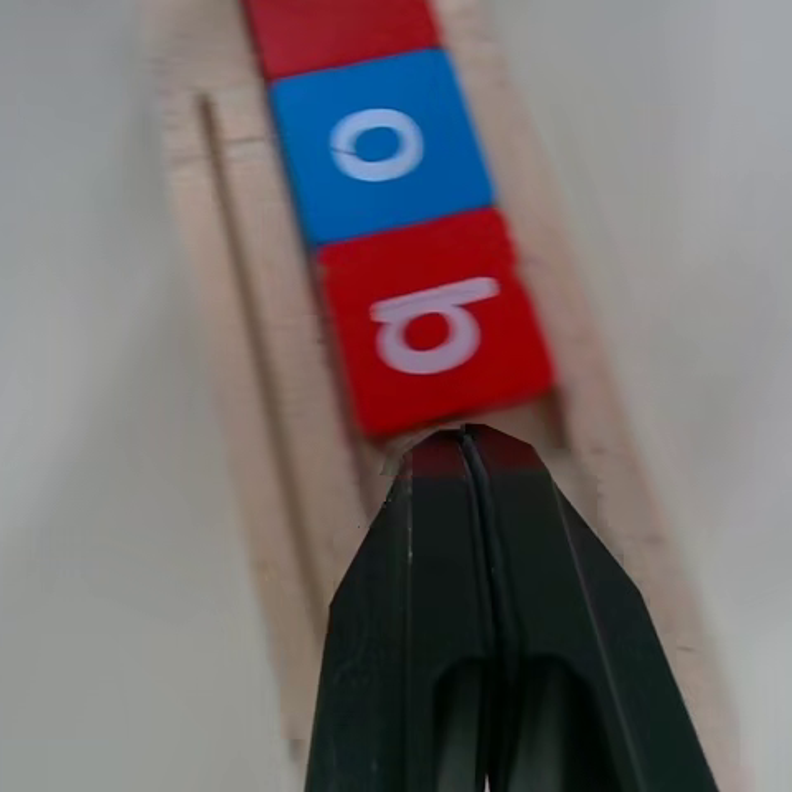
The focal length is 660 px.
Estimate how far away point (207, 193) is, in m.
0.108
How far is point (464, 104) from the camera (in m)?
0.105
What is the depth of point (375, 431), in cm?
9.5
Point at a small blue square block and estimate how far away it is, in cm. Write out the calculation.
Pixel: (378, 139)
Endpoints: (288, 166), (469, 122)
Apparent size = sqrt((469 - 288)**2 + (166 - 122)**2) = 186 px
Physical size ~ 2.9 cm
Distance = focal length * physical size / apparent size = 660 * 2.9 / 186 = 10.3 cm
